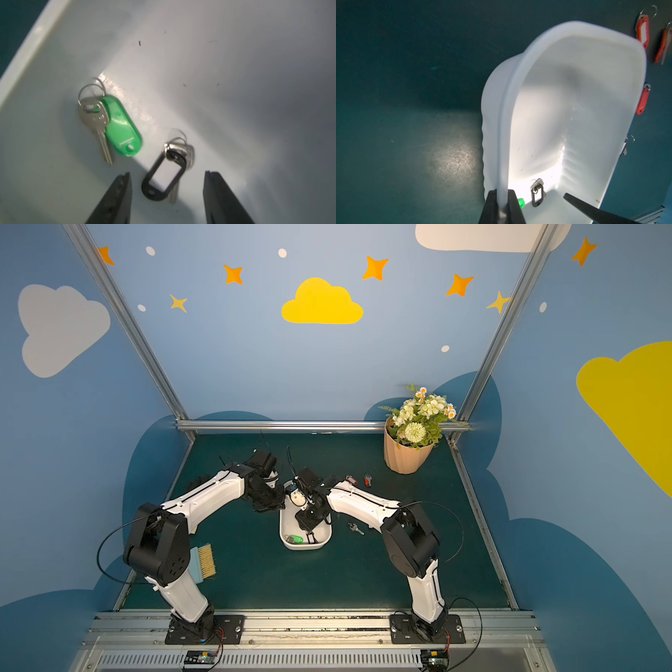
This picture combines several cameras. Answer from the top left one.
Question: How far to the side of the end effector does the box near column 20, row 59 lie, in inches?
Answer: Left: 2.3 in.

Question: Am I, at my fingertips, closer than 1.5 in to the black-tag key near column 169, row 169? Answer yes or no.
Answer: No.

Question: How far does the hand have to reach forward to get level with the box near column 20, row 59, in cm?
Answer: Approx. 0.6 cm.

